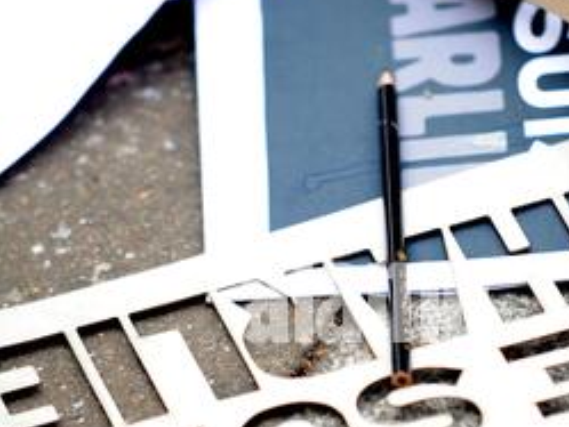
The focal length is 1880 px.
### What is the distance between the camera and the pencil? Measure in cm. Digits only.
67.0

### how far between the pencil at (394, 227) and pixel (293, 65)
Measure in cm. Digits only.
10.2

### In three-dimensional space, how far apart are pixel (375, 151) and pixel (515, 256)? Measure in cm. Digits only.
7.4

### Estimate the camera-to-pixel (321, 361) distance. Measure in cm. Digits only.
66.0

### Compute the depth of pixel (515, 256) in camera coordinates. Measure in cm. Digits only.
67.1

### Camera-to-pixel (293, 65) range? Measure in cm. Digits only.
73.7

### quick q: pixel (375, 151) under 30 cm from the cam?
No

